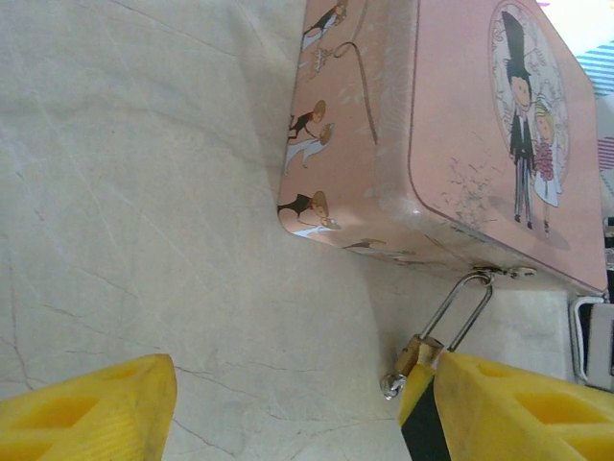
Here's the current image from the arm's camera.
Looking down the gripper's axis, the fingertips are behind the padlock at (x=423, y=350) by 10.7 centimeters.
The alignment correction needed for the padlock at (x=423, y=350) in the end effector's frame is 7.4 centimeters to the right and 9.4 centimeters down.
